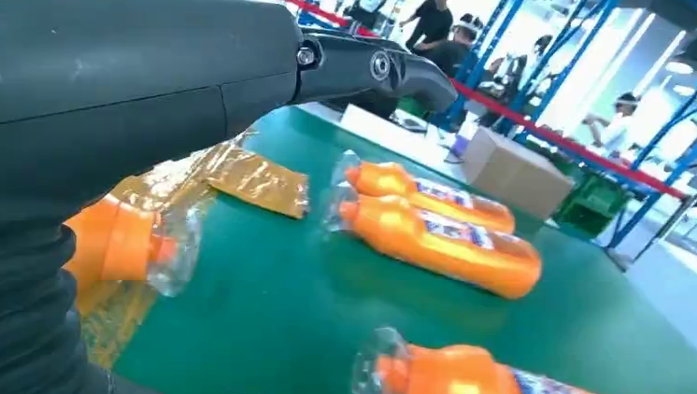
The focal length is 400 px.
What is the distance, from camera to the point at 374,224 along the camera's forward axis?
49.9cm

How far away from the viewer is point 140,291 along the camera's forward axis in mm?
309

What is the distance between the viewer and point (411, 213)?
508 mm

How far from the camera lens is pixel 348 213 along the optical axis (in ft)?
1.647

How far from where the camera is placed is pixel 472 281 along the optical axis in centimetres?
54.0
